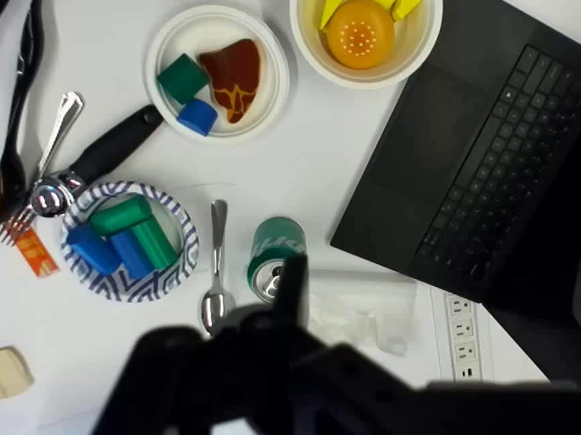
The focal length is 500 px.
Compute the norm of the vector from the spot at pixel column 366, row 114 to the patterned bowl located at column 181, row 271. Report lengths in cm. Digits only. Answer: 28.5
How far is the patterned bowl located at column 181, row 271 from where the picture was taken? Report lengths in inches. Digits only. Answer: 23.8
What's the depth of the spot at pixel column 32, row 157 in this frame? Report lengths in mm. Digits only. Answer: 589
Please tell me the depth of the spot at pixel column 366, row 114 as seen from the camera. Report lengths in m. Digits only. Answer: 0.573
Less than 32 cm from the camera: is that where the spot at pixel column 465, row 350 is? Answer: no
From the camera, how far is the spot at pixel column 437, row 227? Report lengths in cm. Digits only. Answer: 61.5
